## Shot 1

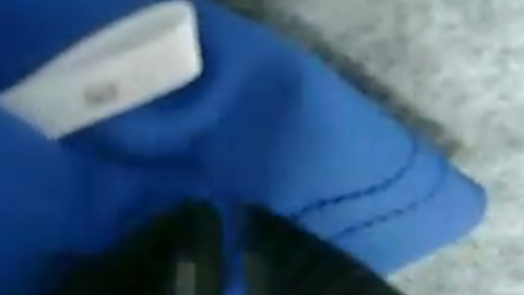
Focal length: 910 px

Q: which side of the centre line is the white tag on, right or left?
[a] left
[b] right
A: a
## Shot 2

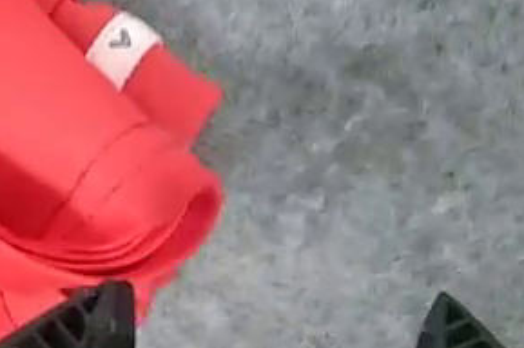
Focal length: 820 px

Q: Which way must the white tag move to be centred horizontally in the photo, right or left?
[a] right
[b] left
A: a
